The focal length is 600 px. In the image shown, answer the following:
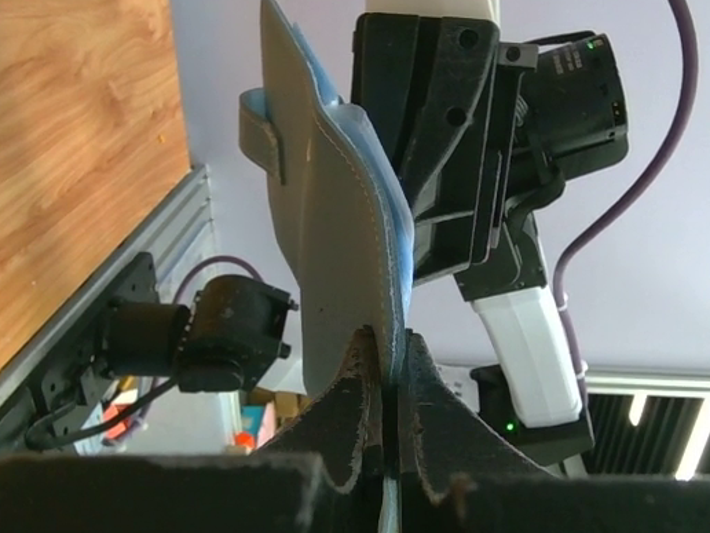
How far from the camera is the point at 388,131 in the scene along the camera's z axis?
0.787 ft

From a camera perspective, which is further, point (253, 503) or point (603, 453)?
point (603, 453)

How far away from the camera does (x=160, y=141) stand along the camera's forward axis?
0.62 meters

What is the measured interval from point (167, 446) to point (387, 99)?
55.2 centimetres

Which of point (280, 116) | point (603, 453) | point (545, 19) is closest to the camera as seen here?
point (280, 116)

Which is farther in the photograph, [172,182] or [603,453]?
[603,453]

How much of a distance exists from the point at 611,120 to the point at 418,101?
0.12 metres

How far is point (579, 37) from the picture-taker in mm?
316

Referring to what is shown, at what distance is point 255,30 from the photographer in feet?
2.21

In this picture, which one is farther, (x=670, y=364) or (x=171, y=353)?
(x=670, y=364)

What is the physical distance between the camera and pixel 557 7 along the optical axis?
2.080ft

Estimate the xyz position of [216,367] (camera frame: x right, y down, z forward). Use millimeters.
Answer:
(-105, 77, 462)

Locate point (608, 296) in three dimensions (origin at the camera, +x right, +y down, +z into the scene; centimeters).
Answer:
(35.2, 4.2, 79.9)

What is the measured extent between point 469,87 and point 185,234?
52.7 cm

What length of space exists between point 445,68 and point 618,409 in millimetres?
4385

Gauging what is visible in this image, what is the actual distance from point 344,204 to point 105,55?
17.23 inches

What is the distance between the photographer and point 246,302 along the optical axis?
0.48 metres

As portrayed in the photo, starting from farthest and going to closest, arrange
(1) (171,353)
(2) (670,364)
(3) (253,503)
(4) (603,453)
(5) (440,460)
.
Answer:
(4) (603,453) → (2) (670,364) → (1) (171,353) → (5) (440,460) → (3) (253,503)

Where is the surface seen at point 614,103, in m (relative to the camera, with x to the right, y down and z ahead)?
(0.134, -0.084, 0.298)

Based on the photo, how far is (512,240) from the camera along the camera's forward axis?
14.38 inches

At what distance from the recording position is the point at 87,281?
498mm

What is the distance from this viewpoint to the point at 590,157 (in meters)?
0.32

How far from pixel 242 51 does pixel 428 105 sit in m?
0.51
